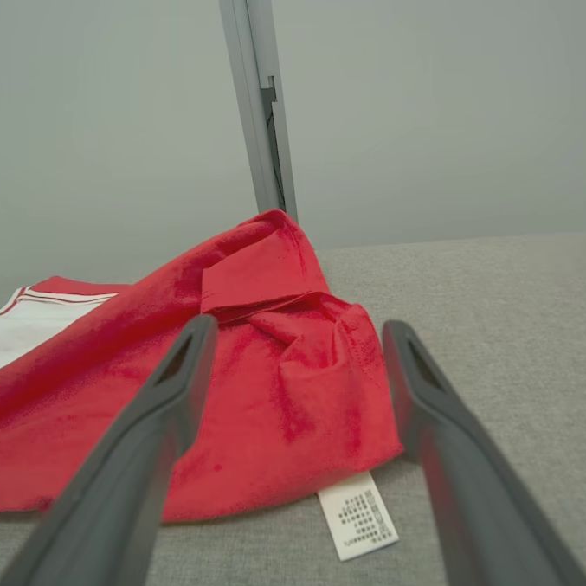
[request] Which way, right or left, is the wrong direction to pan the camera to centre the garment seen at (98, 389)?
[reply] right
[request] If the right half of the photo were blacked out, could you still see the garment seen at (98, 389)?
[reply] yes
